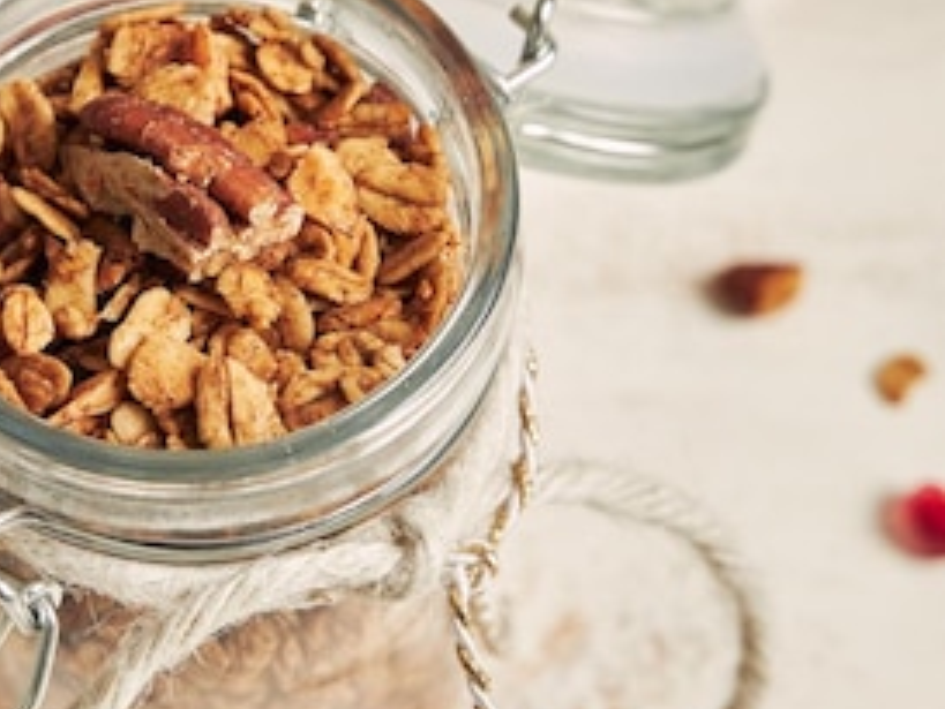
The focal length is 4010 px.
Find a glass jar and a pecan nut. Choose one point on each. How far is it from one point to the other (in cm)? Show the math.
Glass jar: at (257, 555), depth ~ 50.7 cm
Pecan nut: at (178, 185), depth ~ 50.8 cm
Difference across the image ~ 4.8 cm
Depth difference = 50.8 - 50.7 = 0.1 cm
Straight-line distance = sqrt(difference across the image**2 + depth difference**2) = sqrt(4.8**2 + 0.1**2) = 4.8 cm
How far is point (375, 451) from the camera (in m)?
0.50
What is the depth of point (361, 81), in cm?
53.9
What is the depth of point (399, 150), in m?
0.54
